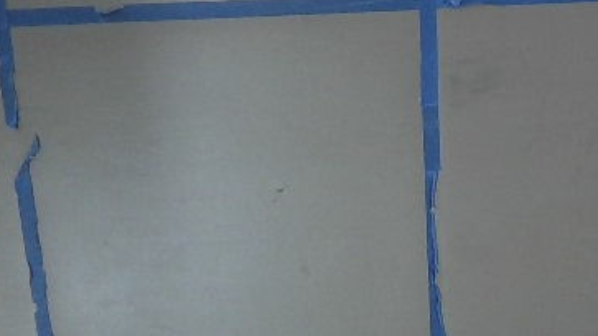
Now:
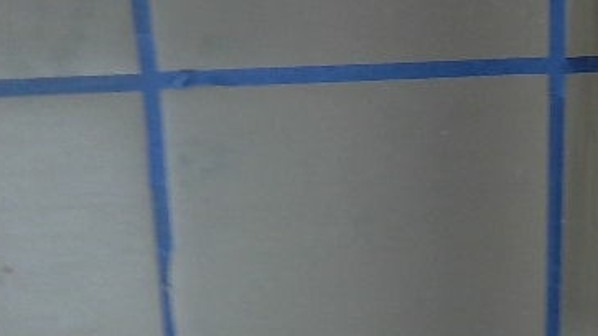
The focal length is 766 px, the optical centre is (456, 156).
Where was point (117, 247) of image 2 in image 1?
[386, 169]
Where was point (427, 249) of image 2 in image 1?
out of view
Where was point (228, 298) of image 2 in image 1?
[489, 221]
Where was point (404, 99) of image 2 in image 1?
out of view
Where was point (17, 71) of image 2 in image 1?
out of view
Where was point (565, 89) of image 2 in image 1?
out of view
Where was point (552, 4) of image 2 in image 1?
out of view
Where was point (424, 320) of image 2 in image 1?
out of view
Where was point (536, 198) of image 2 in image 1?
out of view
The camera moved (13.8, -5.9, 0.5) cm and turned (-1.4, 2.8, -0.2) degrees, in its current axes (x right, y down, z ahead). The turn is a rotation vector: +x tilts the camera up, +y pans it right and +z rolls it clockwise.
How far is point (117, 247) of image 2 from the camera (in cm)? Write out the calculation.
In image 1: (386, 169)
Lens distortion: small
With the camera's turn undone = (386, 169) rotated by (1.4, -2.8, 0.2) degrees = (348, 150)
Disparity in x = 348 − 117 = 231 px
Pixels from centre = 348 − 456 = -108 px
Depth = (focal length × move right − pixels from centre × move ahead) ÷ disparity = (766 × 13.8 − (-108) × 0.5) ÷ 231 = (10570.8 − (-54)) ÷ 231 = 10624.8 ÷ 231 = 46.0 cm
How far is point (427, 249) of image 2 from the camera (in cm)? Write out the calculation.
In image 1: out of view, so can't triangulate
Depth by eye ≈ 47.7 cm
